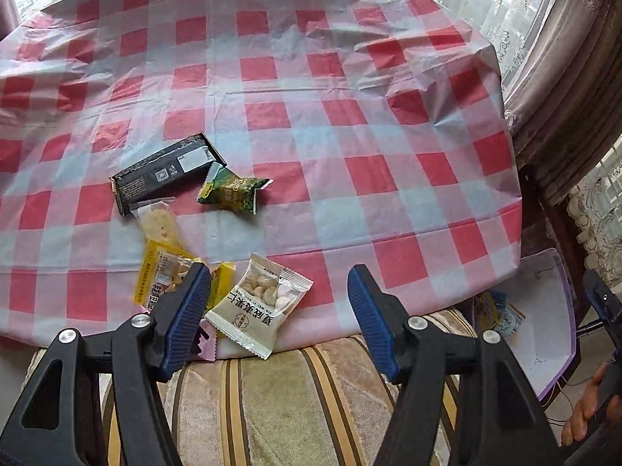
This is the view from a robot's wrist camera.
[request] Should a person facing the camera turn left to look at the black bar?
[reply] no
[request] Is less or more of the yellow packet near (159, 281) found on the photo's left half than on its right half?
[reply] more
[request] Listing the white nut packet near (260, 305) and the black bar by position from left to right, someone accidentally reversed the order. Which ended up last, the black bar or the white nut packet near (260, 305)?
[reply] the black bar
